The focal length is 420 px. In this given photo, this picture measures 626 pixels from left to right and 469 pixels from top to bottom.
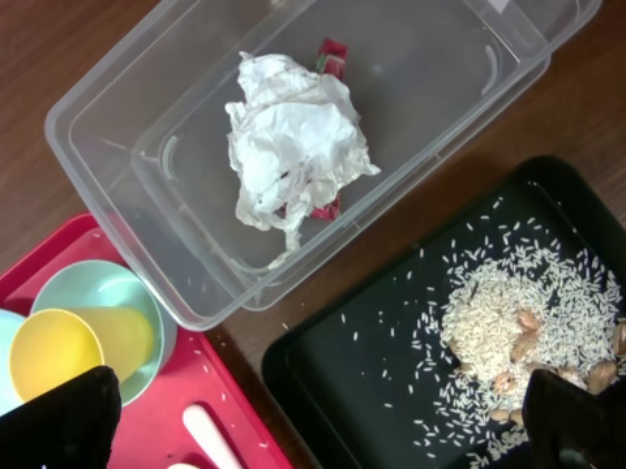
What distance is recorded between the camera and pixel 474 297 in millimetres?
331

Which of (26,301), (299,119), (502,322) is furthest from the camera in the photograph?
(26,301)

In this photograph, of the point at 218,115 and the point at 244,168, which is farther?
the point at 218,115

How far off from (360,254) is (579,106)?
20.7cm

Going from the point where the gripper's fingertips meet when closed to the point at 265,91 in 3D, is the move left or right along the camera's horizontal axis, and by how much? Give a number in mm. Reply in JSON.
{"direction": "left", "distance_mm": 36}

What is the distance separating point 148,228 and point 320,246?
5.27 inches

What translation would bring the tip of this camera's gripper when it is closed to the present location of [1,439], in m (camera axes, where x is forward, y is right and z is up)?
(-0.032, -0.048, 0.004)

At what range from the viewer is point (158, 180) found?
37.4 centimetres

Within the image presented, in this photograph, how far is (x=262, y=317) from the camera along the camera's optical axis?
0.364 meters

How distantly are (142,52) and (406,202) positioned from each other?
0.223 metres

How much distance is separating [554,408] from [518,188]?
0.921 feet

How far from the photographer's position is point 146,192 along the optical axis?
0.365m

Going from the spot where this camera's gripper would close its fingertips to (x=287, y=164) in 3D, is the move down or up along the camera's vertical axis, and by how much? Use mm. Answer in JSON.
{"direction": "up", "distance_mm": 86}

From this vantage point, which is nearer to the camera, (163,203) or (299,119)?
(299,119)

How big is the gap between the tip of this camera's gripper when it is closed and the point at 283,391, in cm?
26.2

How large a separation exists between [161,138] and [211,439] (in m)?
0.264

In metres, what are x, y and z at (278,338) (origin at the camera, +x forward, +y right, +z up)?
(0.361, -0.029, -0.088)

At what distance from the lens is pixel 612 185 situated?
0.318 meters

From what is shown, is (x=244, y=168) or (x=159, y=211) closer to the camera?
(x=244, y=168)

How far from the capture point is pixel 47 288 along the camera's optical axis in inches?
13.50

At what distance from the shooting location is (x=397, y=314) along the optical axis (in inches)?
13.47

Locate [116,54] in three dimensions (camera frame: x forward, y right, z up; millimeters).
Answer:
(277, -128, 118)

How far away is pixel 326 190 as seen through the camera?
0.326 metres

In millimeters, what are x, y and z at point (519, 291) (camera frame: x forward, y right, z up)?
(325, 161, -44)

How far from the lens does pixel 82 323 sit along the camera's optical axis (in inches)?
11.63

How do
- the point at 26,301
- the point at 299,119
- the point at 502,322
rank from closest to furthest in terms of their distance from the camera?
the point at 299,119, the point at 502,322, the point at 26,301

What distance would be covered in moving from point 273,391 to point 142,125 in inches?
9.56
